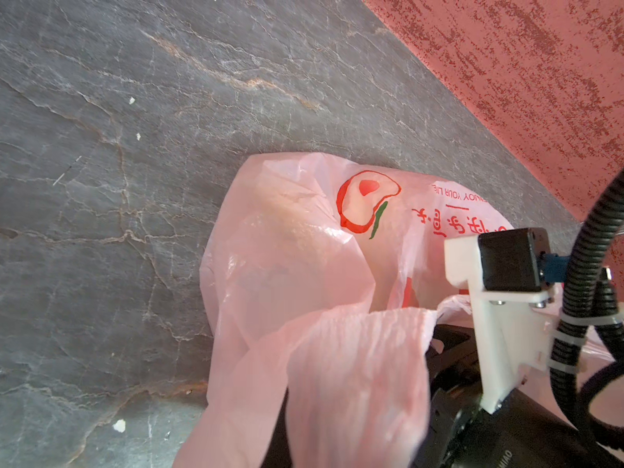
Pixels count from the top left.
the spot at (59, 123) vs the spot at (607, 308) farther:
The spot at (59, 123).
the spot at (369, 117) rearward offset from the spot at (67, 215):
19 centimeters.
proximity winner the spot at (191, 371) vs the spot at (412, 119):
The spot at (191, 371).
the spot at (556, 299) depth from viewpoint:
14 centimeters.
